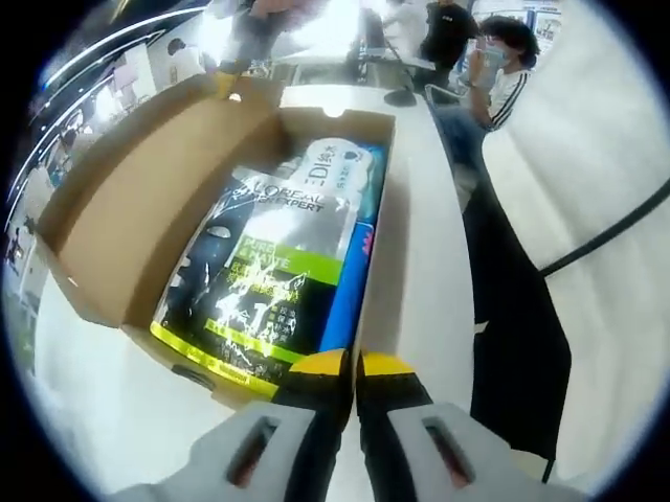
**Question:** Compute the depth of the box at [331, 127] in camera coordinates. No need to be exact.
**Answer:** About 0.24 m.

**Question:** What is the depth value of the white pack at [329, 166]? No need to be exact.
**Answer:** About 0.20 m.

**Question:** Tell me how far into the scene point [403, 351] sits, measured from the camera. No need to be exact.
**Answer:** About 0.17 m.

**Question:** Tell me: the dark pouch at [263, 274] or point [288, 218], which is nearer the camera?
**Answer:** The dark pouch at [263, 274].

**Question:** Is the camera more than 0.5 m away from point [386, 291]? Write 1 for yes and 0 for no.
**Answer:** 0

